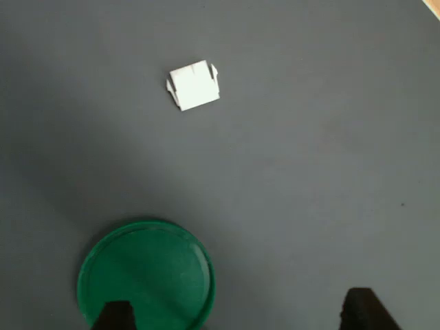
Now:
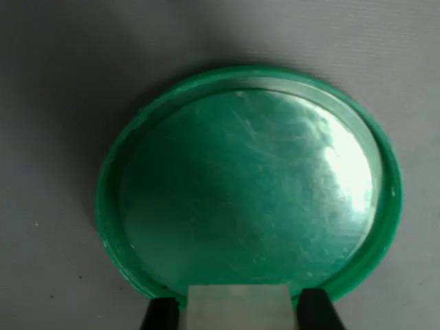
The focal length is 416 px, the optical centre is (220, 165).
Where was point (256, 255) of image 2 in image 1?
[156, 310]
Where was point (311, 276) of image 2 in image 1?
[187, 316]
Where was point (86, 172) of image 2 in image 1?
[68, 284]
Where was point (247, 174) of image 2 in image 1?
[140, 268]
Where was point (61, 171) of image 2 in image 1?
[56, 286]
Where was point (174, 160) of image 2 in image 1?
[106, 269]
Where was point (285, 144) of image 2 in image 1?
[154, 251]
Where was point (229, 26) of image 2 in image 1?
[119, 208]
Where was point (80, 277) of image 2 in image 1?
out of view
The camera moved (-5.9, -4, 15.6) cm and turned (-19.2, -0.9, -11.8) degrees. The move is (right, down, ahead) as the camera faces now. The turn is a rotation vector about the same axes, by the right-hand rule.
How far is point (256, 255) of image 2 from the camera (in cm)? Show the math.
In image 1: (156, 310)
Lens distortion: small
Corrected for the turn = (156, 310) rotated by (19.2, 0.9, 11.8) degrees = (153, 152)
Shift in x = 153 - 256 = -103 px
Pixels from centre = 153 - 220 = -67 px
Depth = (focal length * move right - pixels from centre * move ahead) / shift = (416 * (-5.9) - (-67) * 15.6) / (-103) = (-2454.4 - (-1045.2)) / (-103) = -1409.2 / (-103) = 13.7 cm
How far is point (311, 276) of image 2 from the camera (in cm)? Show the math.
In image 1: (187, 316)
Lens distortion: small
Corrected for the turn = (187, 316) rotated by (19.2, 0.9, 11.8) degrees = (181, 163)
Shift in x = 181 - 311 = -130 px
Pixels from centre = 181 - 220 = -39 px
Depth = (focal length * move right - pixels from centre * move ahead) / shift = (416 * (-5.9) - (-39) * 15.6) / (-130) = (-2454.4 - (-608.4)) / (-130) = -1846 / (-130) = 14.2 cm
